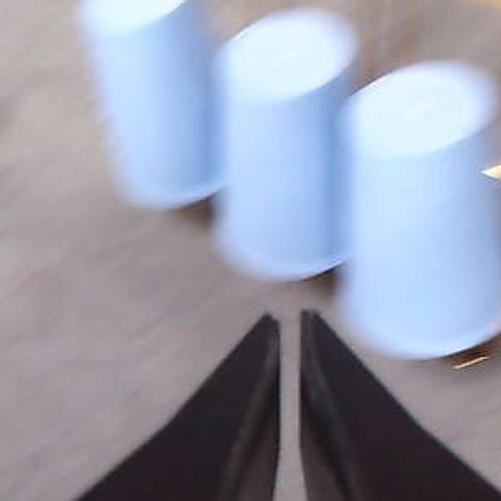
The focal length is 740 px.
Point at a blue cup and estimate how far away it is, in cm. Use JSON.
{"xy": [285, 71], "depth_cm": 31.8}
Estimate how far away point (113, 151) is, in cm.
50.7
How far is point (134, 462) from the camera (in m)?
0.079
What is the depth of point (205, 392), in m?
0.095
